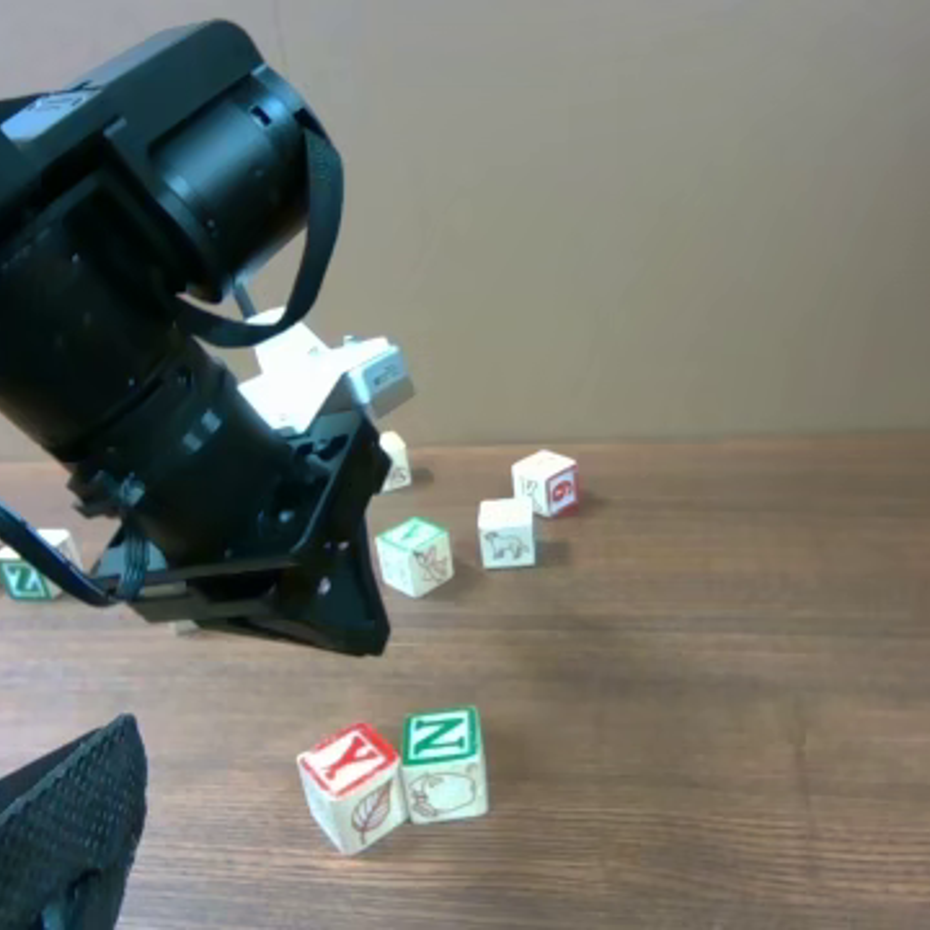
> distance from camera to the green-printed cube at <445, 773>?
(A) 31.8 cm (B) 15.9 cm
(A) 31.8 cm
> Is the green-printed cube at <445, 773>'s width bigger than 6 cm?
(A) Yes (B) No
(B) No
